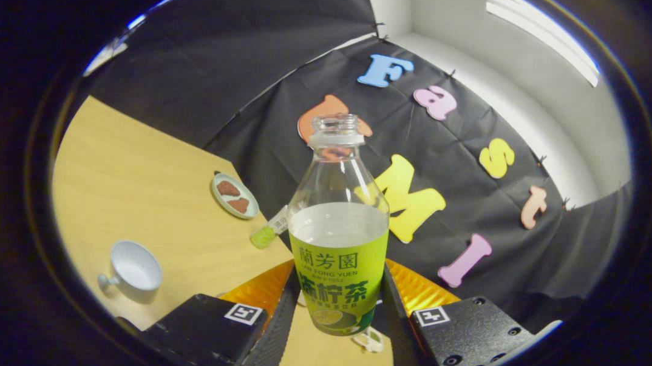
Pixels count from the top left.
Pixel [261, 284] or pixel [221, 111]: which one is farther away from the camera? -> pixel [221, 111]
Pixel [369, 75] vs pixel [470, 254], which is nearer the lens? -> pixel [470, 254]
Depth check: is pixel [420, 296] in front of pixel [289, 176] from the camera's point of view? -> yes
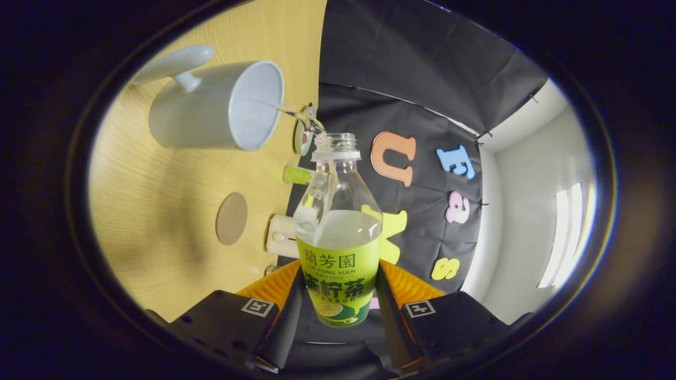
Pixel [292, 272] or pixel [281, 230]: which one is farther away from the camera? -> pixel [281, 230]
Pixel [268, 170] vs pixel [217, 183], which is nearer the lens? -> pixel [217, 183]
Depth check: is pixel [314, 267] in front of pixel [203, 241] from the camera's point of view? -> yes
